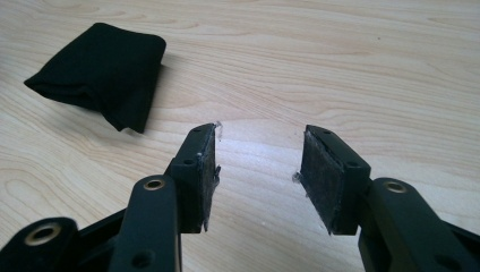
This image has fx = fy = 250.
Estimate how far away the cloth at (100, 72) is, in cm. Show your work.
True size ≈ 8.7 cm
Opposite edges: (50, 59), (155, 88)
Apparent size = √((155 - 50)² + (88 - 59)²) = 109 px
Distance from the camera = focal length · true size / apparent size = 250 · 8.7 / 109 = 20.0 cm
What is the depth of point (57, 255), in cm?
5.0
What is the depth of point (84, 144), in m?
0.202
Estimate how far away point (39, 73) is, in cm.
19.4
